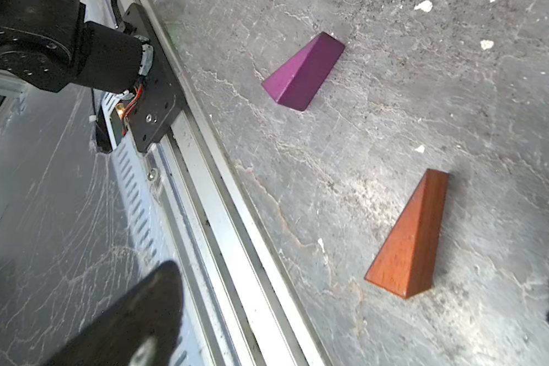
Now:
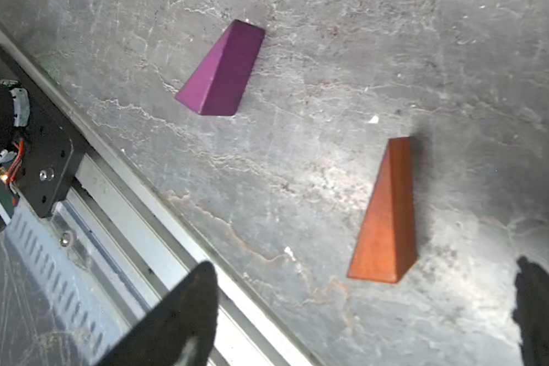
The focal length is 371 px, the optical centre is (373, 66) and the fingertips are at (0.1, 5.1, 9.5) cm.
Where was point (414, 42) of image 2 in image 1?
[471, 89]
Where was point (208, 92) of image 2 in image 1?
[288, 86]
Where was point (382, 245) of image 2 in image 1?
[400, 261]
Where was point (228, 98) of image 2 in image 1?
[302, 95]
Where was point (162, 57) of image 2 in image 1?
[258, 48]
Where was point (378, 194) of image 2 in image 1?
[407, 215]
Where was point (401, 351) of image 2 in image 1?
out of view
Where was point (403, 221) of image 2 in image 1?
[424, 246]
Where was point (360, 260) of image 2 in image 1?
[378, 267]
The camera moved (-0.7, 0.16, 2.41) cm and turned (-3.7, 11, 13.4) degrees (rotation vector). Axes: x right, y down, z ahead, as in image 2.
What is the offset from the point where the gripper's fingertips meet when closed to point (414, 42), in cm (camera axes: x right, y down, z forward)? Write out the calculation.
In image 1: (471, 89)
Lens distortion: small
Corrected for the turn = (471, 89) rotated by (3.7, -11, -13.4) degrees = (398, 50)
Disparity in x = 398 - 414 = -16 px
Pixels from centre = 398 - 373 = 25 px
Depth = (focal length * move right - pixels from centre * move ahead) / disparity = (371 * (-0.7) - 25 * 2.41) / (-16) = (-259.7 - 60.25) / (-16) = -319.95 / (-16) = 20.0 cm
Right of the camera = (x - centre x) * depth / focal length = (414 - 373) * 20.0 / 371 = 2.2 cm
Down from the camera = (y - centre y) * depth / focal length = (42 - 66) * 20.0 / 371 = -1.3 cm
From the fingertips = (right, down, depth) - fingertips = (2.2, -1.3, 20.0) - (0.1, 5.1, 9.5) = (2.1, -6.4, 10.5) cm
Would the fingertips close on that exact spot? no
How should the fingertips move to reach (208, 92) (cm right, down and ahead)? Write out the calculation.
In image 1: (288, 86)
Lens distortion: small
Corrected for the turn = (288, 86) rotated by (3.7, -11, -13.4) degrees = (214, 92)
Disparity in x = 214 - 208 = 6 px, too small to triangulate
Depth ≈ 22.1 cm
Right of the camera ≈ -9.8 cm
Down from the camera ≈ 1.4 cm
From the fingertips = (right, down, depth) - fingertips = (-9.8, 1.4, 22.1) - (0.1, 5.1, 9.5) = (-9.9, -3.7, 12.6) cm
Would the fingertips close on that exact spot? no
